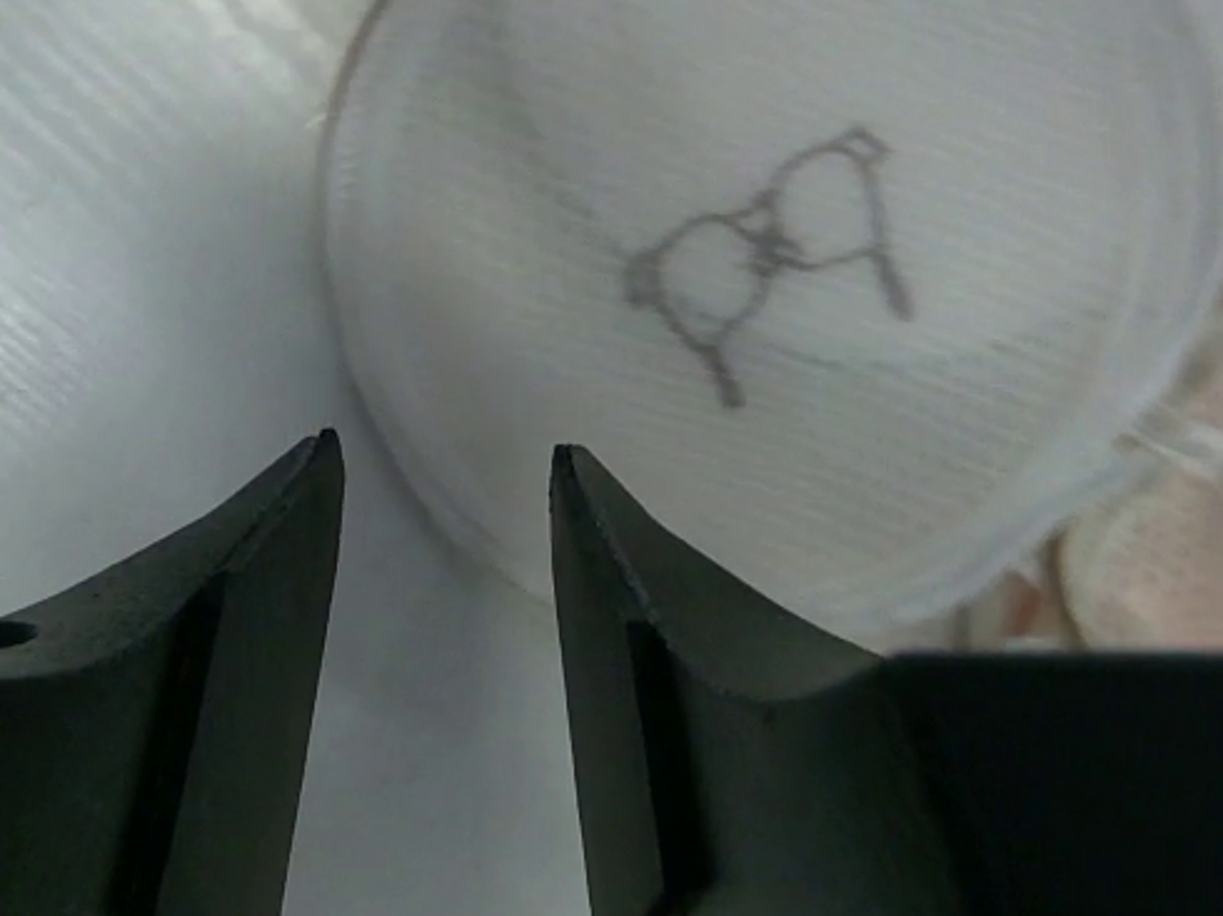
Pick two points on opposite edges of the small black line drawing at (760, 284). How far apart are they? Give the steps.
Actual size ≈ 4.7 cm
Edges: (671, 331), (886, 219)
Size in the image = √((886 - 671)² + (331 - 219)²) = 242 px
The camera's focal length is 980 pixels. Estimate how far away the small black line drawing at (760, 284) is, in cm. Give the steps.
Depth = focal length × actual size / size in the image = 980 × 4.7 / 242 = 19.0 cm
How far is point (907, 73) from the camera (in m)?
0.182
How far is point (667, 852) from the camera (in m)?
0.061
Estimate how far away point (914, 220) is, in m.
0.188
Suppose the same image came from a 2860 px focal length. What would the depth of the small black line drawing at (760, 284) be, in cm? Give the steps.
Depth = focal length × actual size / size in the image = 2860 × 4.7 / 242 = 55.5 cm
